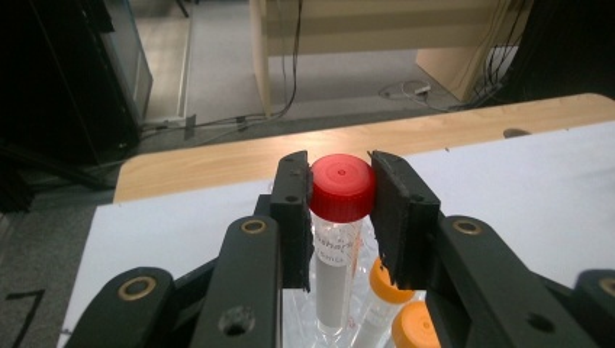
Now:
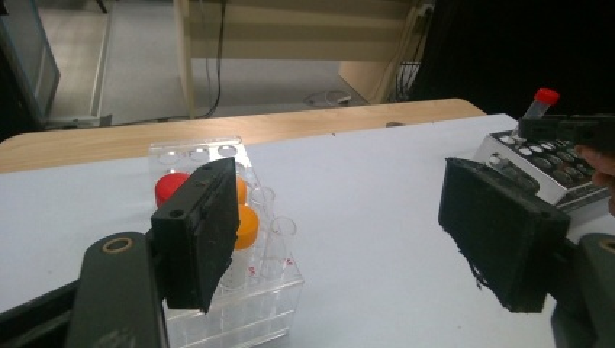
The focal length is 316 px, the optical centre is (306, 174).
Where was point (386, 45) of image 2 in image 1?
[475, 28]
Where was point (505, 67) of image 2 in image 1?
out of view
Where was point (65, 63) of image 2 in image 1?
[156, 67]
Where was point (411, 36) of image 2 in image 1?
[505, 15]
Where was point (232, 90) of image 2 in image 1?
[305, 85]
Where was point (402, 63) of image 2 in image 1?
[493, 45]
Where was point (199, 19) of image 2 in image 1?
[276, 17]
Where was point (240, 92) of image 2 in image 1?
[312, 86]
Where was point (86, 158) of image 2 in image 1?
[194, 181]
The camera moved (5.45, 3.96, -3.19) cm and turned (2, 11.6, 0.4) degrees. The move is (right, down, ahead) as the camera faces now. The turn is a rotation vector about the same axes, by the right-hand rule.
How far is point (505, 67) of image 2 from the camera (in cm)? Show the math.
In image 1: out of view, so can't triangulate
Depth by eye ≈ 116.9 cm
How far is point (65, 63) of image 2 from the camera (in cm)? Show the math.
In image 1: (156, 67)
Lens distortion: small
Without the rotation = (156, 67) rotated by (-2, -11.6, -0.4) degrees = (70, 68)
Disparity in x = 70 − 65 = 5 px, too small to triangulate
Depth by eye ≈ 186.7 cm
